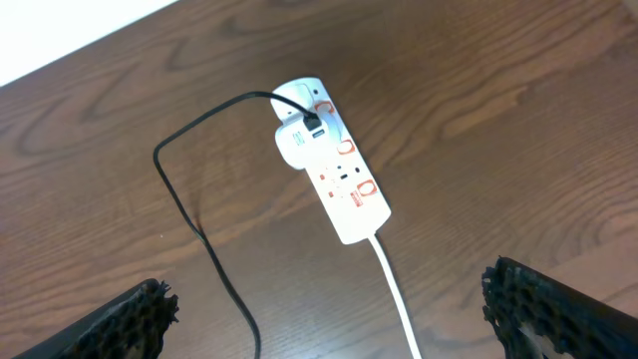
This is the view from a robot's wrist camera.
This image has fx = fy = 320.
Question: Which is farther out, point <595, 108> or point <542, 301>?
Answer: Point <595, 108>.

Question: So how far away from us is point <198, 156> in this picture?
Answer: Around 41.8 cm.

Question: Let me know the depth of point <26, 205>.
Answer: Around 43.1 cm.

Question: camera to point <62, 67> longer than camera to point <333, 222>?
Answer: Yes.

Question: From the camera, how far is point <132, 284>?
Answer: Around 39.7 cm.

